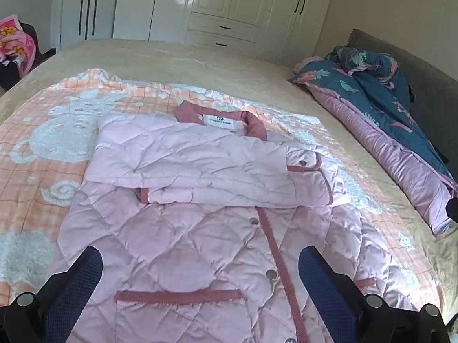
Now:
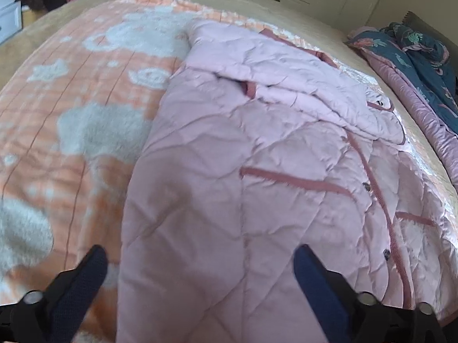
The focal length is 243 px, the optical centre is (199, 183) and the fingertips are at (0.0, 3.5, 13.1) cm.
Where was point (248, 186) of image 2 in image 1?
[121, 310]
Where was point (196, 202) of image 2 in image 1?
[77, 327]
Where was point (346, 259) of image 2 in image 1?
out of view
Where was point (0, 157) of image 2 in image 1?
out of view
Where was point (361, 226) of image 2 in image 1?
[251, 326]
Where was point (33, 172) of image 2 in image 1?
out of view
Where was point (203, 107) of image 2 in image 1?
[91, 232]
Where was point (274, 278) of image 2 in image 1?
out of view
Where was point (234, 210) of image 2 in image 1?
[108, 331]
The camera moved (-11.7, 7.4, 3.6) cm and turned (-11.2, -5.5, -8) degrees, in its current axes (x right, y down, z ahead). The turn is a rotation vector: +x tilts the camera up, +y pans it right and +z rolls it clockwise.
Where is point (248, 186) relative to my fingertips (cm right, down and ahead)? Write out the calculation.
Same point in image 1: (121, 310)
Lens distortion: too large to triangulate
Estimated depth: about 21.1 cm
Right of the camera: about 4.4 cm
Down from the camera: about 0.2 cm
From the fingertips = (right, down, depth) - fingertips = (4.4, 0.2, 21.1) - (0.0, 3.5, 13.1) = (4.4, -3.3, 8.0) cm
If I closed now, would that point be between the fingertips? no
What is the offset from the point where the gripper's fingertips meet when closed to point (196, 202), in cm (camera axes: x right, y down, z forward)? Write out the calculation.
Same point in image 1: (77, 327)
Lens distortion: too large to triangulate
Estimated depth: about 18.8 cm
Right of the camera = (x - centre x) * depth / focal length = (196 - 199) * 18.8 / 243 = -0.2 cm
Down from the camera = (y - centre y) * depth / focal length = (202 - 183) * 18.8 / 243 = 1.5 cm
From the fingertips = (right, down, depth) - fingertips = (-0.2, 1.5, 18.8) - (0.0, 3.5, 13.1) = (-0.2, -2.0, 5.7) cm
If I closed now, would that point be between the fingertips? no
